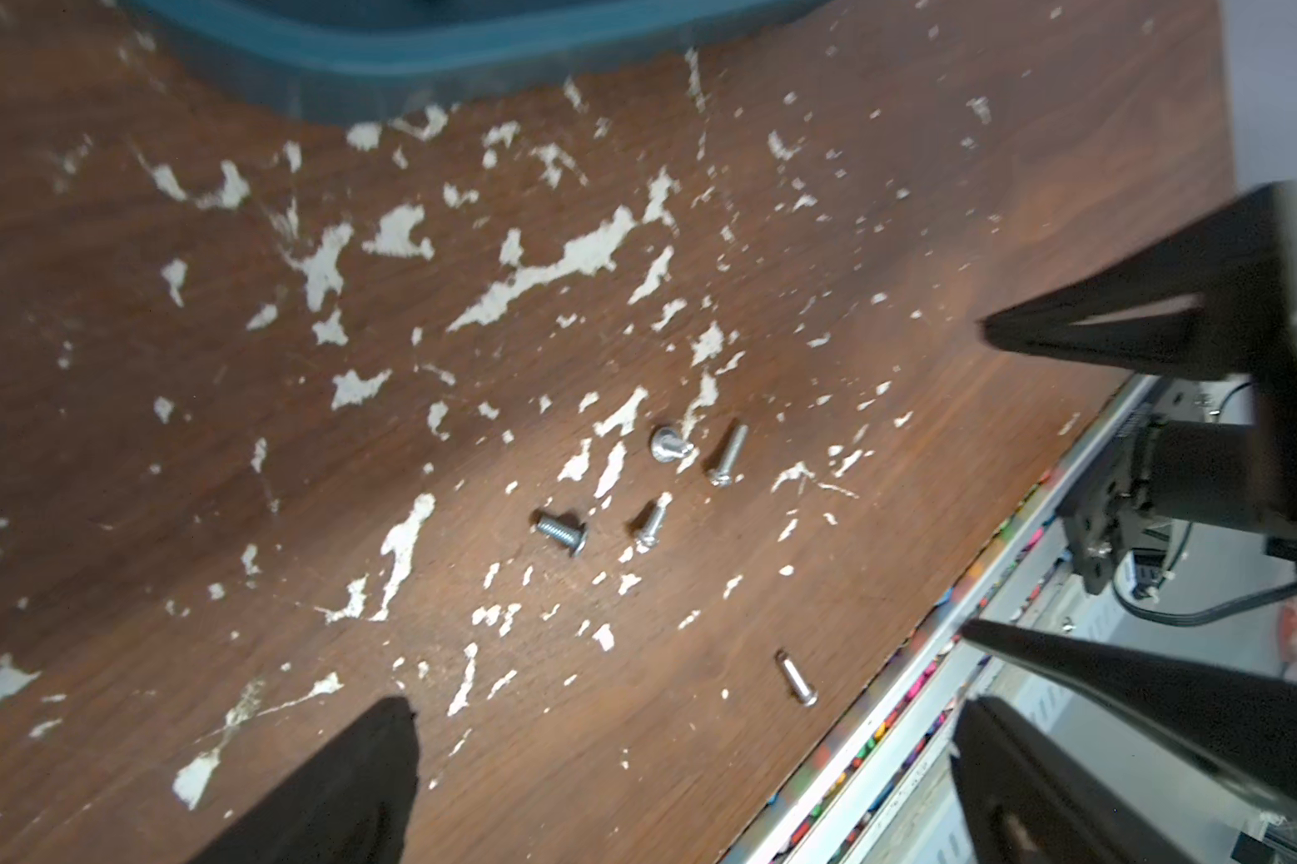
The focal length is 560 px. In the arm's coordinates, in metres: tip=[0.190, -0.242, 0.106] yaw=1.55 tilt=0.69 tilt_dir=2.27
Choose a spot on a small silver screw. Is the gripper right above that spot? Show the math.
Small silver screw: at (719, 475)
Where the gripper would land: (521, 571)
Error right in the picture ≈ 0.073 m
Error up in the picture ≈ 0.024 m
Picture right, in the arm's axes = (cos(yaw), sin(yaw)) = (cos(1.55), sin(1.55)) = (0.021, 1.000)
Picture up, in the arm's axes = (-sin(yaw), cos(yaw)) = (-1.000, 0.021)
Move = error right × picture right + error up × picture up = 0.073 × (0.021, 1.000) + 0.024 × (-1.000, 0.021) = (-0.022, 0.074) m
Goal = tip + move = (0.190, -0.242) + (-0.022, 0.074) = (0.168, -0.168) m
Length of the move = √((-0.022)² + 0.074²) = 0.077 m
Lined up (within 0.02 m)? 0.077 ≥ 0.02, so no
